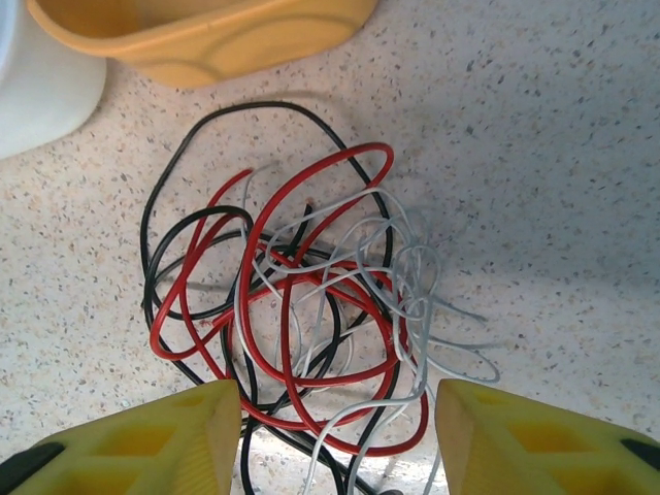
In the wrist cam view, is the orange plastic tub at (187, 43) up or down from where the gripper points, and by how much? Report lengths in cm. 7.6 up
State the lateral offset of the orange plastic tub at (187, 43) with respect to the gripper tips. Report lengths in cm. 6.0 to the left
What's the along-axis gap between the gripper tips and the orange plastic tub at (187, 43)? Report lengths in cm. 11.4
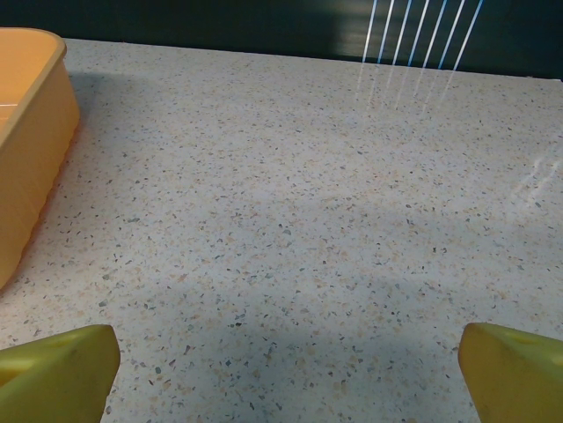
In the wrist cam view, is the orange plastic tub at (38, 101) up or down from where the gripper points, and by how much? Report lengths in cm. 4.2 up
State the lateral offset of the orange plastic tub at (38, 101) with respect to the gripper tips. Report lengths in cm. 15.4 to the left
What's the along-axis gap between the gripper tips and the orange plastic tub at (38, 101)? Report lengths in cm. 15.2
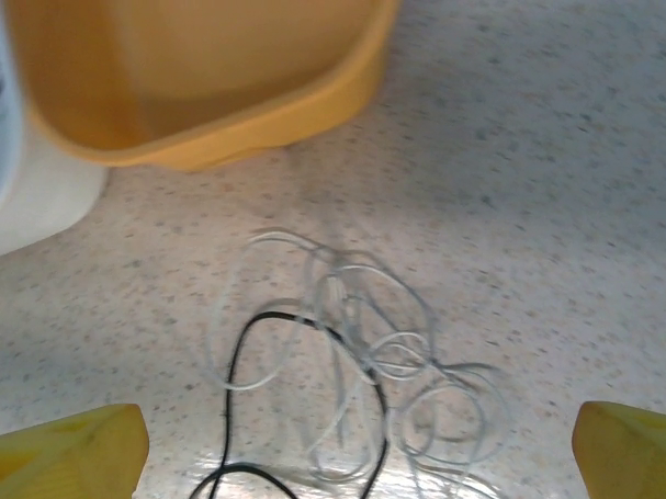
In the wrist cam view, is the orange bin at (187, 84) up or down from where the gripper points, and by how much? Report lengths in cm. 5.9 up
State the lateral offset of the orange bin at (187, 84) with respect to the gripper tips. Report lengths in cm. 9.1 to the left
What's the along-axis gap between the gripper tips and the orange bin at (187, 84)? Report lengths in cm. 18.1
